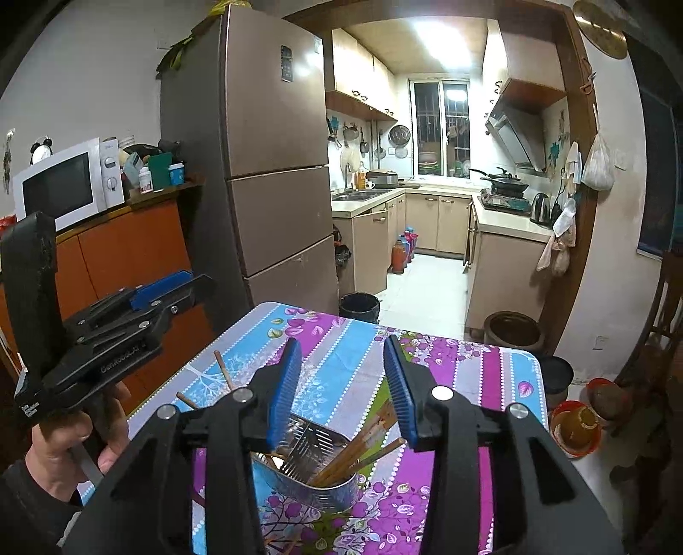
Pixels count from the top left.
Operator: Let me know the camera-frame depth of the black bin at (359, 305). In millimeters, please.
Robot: ~1758 mm
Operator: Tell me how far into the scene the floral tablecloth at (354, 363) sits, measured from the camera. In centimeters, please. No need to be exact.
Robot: ~54 cm
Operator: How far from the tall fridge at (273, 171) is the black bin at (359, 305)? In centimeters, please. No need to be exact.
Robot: ~110 cm
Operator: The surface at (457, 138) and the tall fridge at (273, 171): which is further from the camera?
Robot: the surface at (457, 138)
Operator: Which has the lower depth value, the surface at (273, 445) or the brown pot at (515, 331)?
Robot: the surface at (273, 445)
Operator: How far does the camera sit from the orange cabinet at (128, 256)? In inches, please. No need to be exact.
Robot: ~26 in
